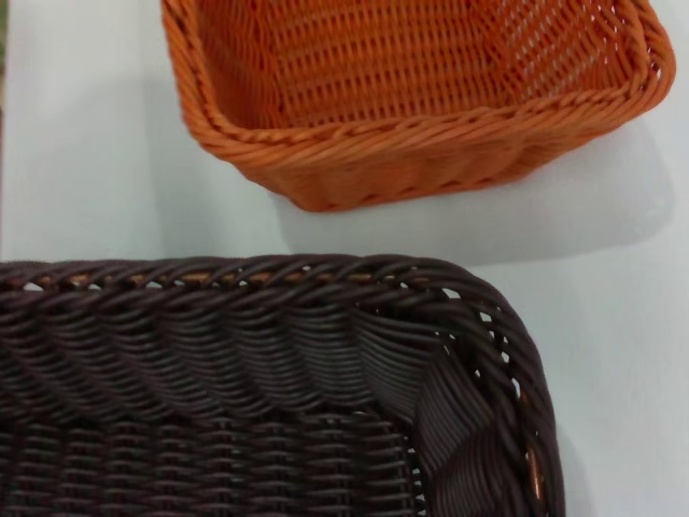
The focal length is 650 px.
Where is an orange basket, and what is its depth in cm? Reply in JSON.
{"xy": [410, 162], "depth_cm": 27.7}
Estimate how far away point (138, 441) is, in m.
0.28
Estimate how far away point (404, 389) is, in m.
0.26
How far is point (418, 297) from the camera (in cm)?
21.8
